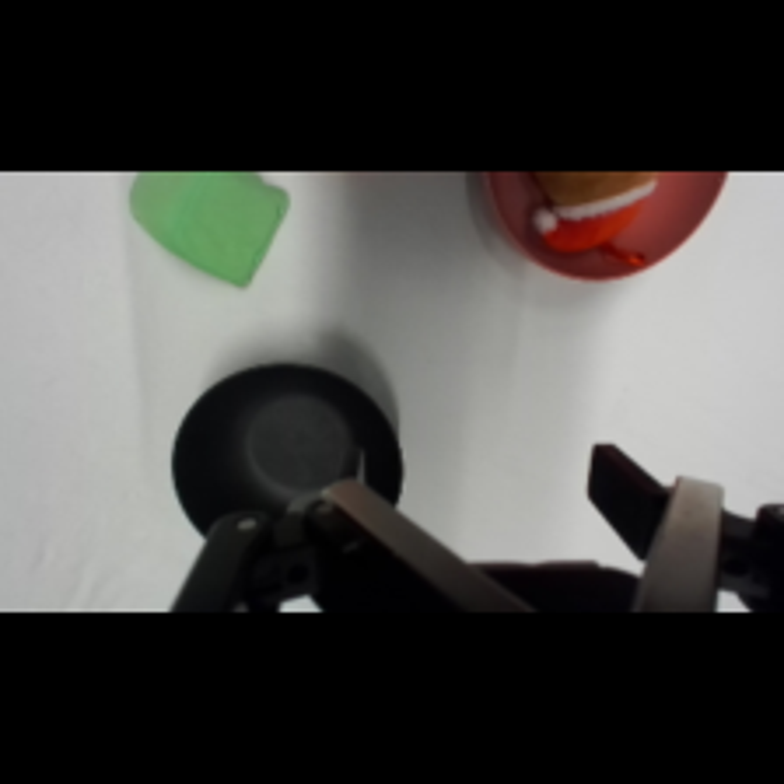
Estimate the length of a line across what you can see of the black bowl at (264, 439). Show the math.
Physical size: about 16.5 cm
Edge pixels: (175, 460), (389, 425)
Apparent size = sqrt((389 - 175)^2 + (460 - 425)^2) = 217 px
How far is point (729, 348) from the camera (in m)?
0.392
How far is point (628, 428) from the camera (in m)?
0.405
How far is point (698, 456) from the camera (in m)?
0.418
